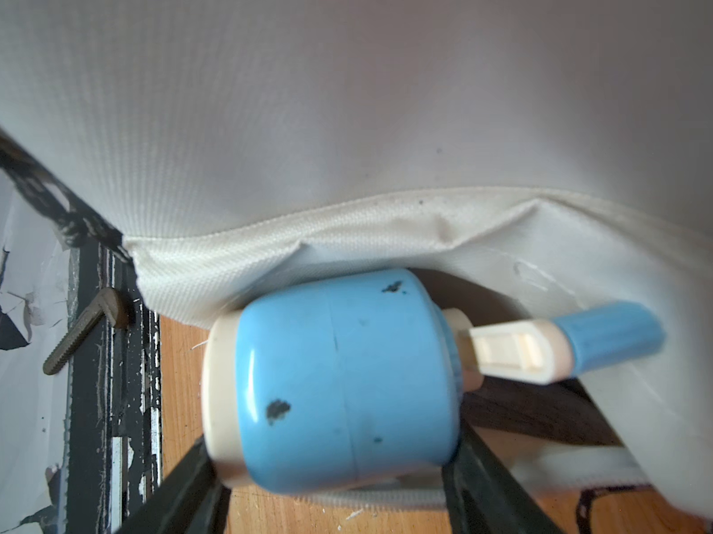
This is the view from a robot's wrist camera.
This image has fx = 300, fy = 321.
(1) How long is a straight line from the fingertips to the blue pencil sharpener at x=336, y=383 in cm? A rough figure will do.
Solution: 3 cm
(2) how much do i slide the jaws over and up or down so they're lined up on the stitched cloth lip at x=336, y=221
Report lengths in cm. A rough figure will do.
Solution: 0 cm left; 6 cm up
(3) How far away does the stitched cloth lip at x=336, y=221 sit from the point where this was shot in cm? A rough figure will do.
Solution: 7 cm
